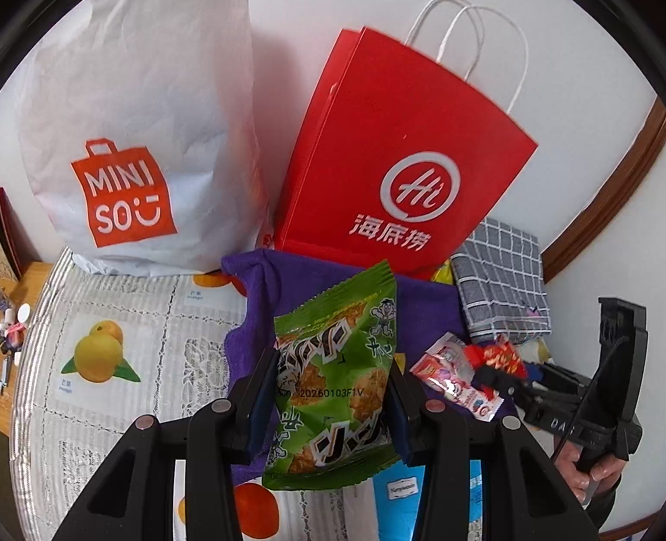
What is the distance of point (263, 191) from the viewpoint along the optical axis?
267 millimetres

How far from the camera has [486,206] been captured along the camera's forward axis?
272 mm

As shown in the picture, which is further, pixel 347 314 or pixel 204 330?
pixel 204 330

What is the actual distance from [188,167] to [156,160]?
0.03m

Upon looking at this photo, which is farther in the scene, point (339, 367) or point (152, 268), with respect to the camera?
point (152, 268)

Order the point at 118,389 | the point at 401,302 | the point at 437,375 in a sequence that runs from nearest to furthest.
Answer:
the point at 118,389, the point at 437,375, the point at 401,302

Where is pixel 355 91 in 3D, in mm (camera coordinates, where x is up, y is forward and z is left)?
(134, 165, -17)

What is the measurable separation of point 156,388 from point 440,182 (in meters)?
0.33

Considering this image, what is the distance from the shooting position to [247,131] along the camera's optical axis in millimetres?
193

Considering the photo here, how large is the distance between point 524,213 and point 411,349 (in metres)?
0.40

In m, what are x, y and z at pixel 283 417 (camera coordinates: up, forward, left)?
(-0.053, 0.084, 0.018)

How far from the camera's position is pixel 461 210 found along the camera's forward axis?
272mm

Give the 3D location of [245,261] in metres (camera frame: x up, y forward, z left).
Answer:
(0.010, 0.255, 0.087)

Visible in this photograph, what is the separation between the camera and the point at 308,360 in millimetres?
89

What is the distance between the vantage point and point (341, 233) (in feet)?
0.93

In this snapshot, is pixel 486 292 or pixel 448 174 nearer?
pixel 448 174

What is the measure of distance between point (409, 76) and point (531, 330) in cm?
45.7

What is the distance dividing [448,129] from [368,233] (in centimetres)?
14.1

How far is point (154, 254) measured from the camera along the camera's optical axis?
0.668ft

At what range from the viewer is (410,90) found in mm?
166

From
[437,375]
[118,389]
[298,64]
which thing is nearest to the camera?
[118,389]

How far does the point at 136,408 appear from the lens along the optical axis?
0.508ft
